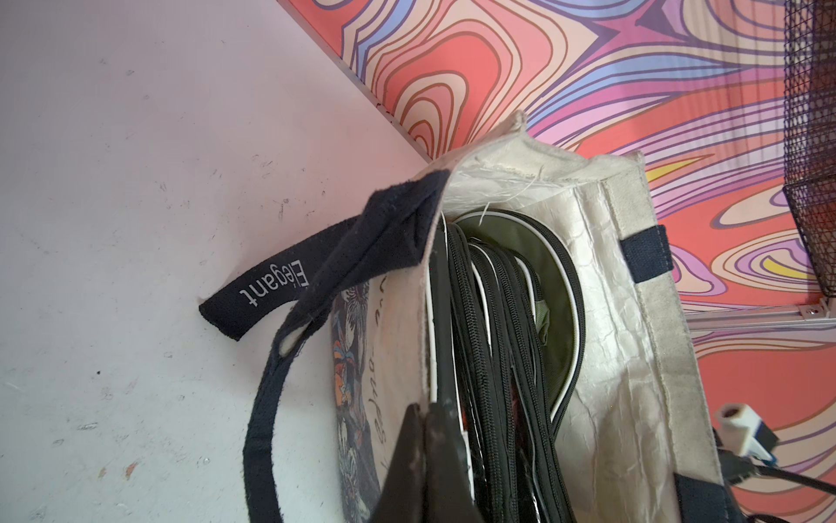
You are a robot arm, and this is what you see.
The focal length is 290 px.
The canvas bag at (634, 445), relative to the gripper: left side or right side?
Right

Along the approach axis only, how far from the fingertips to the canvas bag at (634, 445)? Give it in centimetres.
8.5 cm

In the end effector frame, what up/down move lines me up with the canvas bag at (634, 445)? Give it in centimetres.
Down 14.8 cm

